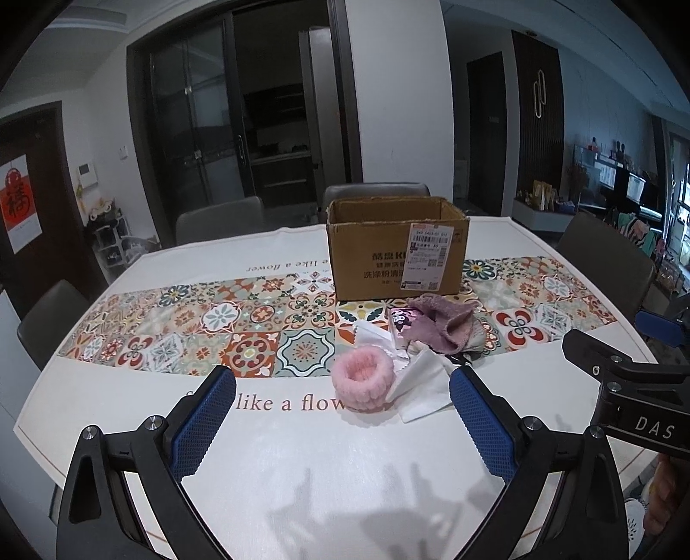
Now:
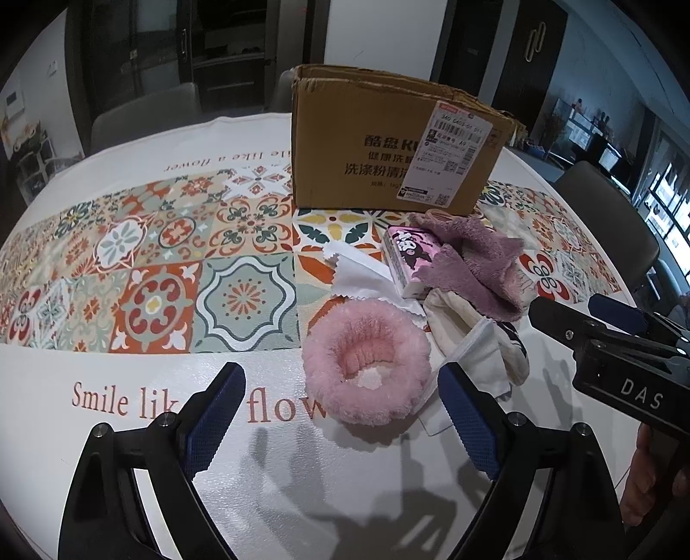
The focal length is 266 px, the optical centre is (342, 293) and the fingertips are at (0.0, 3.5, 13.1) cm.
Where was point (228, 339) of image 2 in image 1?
[294, 371]
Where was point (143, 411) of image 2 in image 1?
[238, 405]
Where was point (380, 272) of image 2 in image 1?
[383, 335]
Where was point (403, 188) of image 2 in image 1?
[403, 282]
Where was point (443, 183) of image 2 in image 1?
[430, 274]
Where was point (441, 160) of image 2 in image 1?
[424, 260]
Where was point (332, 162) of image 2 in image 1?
[355, 272]
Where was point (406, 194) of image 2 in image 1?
[406, 286]
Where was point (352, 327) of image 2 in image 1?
[357, 358]
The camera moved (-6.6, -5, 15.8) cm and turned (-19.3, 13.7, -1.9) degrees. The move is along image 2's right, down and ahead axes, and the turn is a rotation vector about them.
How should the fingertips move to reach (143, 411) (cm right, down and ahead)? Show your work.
Match in image 1: (238, 405)
Lens distortion: too large to triangulate
Depth ≈ 14.3 cm
Right of the camera ≈ -14.9 cm
Down from the camera ≈ 8.9 cm
From the fingertips = (right, down, depth) - fingertips = (-14.9, 8.9, 14.3) - (0.0, 3.5, 13.1) = (-14.9, 5.4, 1.2) cm
If I closed now, would that point be between the fingertips? no
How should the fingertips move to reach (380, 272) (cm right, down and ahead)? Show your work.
Match in image 1: (383, 335)
Lens distortion: small
With the camera's turn undone = (383, 335) rotated by (19.3, -13.7, 1.9) degrees = (319, 244)
Shift in x = 319 - 380 = -61 px
Pixels from centre = 319 - 342 = -23 px
Depth = (focal length * move right - pixels from centre * move ahead) / shift = (266 * (-6.6) - (-23) * 15.8) / (-61) = (-1755.6 - (-363.4)) / (-61) = -1392.2 / (-61) = 22.8 cm
Right of the camera = (x - centre x) * depth / focal length = (380 - 342) * 22.8 / 266 = 3.3 cm
Down from the camera = (y - centre y) * depth / focal length = (272 - 293) * 22.8 / 266 = -1.8 cm
From the fingertips = (right, down, depth) - fingertips = (3.3, -1.8, 22.8) - (0.0, 3.5, 13.1) = (3.3, -5.3, 9.7) cm
If I closed now, would that point be between the fingertips? no
